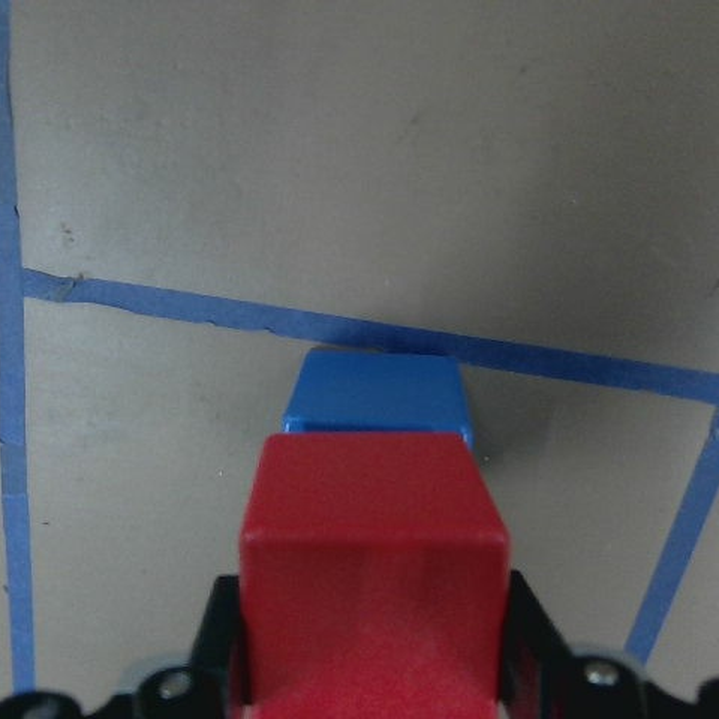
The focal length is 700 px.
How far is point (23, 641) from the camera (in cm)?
28.7
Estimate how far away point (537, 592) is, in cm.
25.1
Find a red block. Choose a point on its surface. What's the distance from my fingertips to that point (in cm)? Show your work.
Where the fingertips would meet: pixel (365, 610), depth: about 16.0 cm
Red block: pixel (376, 535), depth: about 13.1 cm
Ahead = object depth - fingertip depth = 13.1 - 16.0 = -2.9 cm
Right of the fingertips: about 0.0 cm
Down from the fingertips: about -2.4 cm
Total distance = sqrt(ahead^2 + right^2 + down^2) = sqrt((-2.9)^2 + 0.0^2 + (-2.4)^2) = 3.8 cm
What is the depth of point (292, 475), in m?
0.15
